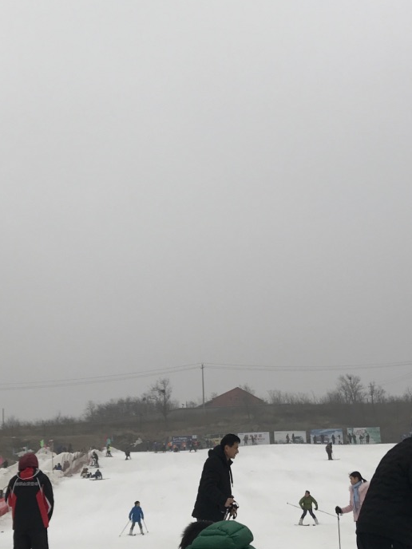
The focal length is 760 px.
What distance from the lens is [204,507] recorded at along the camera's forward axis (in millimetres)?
8256

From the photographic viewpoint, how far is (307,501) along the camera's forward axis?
72.8ft

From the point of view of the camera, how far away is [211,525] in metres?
3.48

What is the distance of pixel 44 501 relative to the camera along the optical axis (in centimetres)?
969

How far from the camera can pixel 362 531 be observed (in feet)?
16.2

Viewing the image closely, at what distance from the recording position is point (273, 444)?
53141mm

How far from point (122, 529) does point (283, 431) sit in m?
49.9

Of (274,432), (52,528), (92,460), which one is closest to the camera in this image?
(52,528)

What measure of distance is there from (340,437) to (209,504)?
180 ft

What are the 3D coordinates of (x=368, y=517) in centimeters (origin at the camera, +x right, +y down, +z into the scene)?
(105, 158, 491)

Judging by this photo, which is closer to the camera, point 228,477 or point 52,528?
point 228,477

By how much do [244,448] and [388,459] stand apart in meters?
45.9

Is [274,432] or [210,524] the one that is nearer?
[210,524]

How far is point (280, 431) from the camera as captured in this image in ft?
243

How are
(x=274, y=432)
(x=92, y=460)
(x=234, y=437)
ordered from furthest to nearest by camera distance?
1. (x=274, y=432)
2. (x=92, y=460)
3. (x=234, y=437)

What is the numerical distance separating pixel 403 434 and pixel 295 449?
27235 mm

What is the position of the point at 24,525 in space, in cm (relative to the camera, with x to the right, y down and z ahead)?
(-226, 315, 947)

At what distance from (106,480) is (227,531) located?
32328mm

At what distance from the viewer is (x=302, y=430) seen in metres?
77.8

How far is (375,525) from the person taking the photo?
191 inches

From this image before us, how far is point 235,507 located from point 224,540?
16.9ft

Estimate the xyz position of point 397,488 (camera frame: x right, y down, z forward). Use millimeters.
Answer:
(1235, 1394, 4924)
